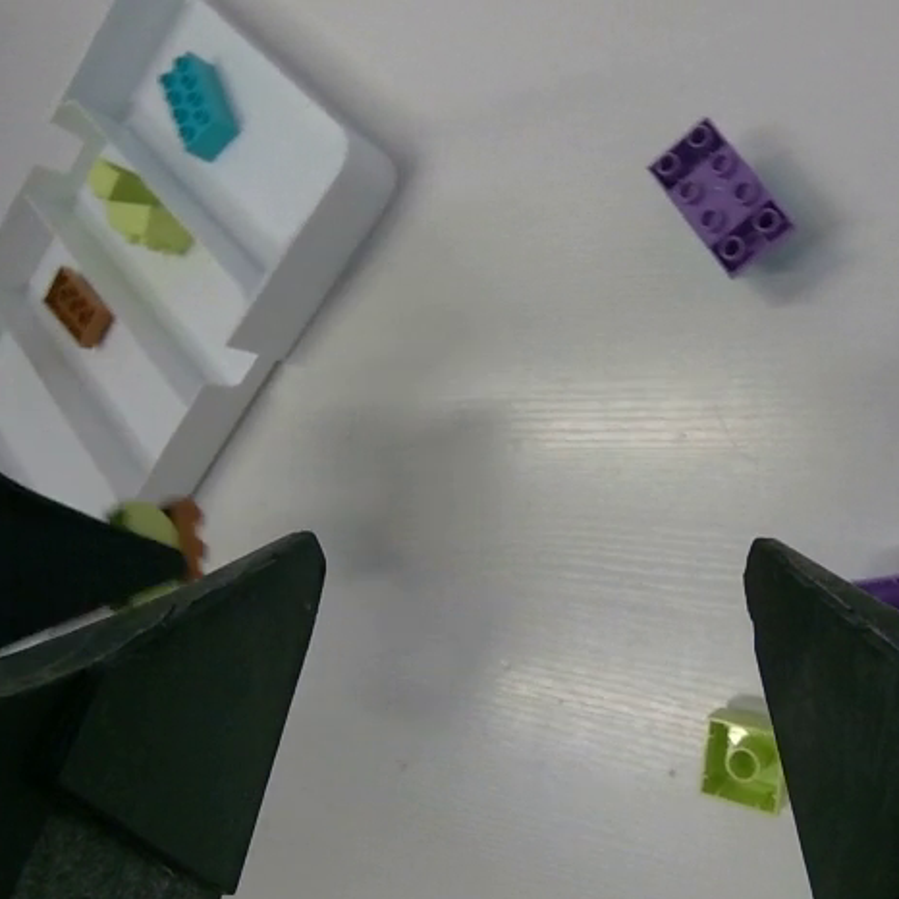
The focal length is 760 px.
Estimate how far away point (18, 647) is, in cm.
26.7
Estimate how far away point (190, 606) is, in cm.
10.3
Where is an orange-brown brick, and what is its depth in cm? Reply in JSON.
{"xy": [72, 299], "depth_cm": 53.3}
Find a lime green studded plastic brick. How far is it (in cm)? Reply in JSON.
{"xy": [741, 747], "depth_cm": 29.5}
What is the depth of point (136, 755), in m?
0.086
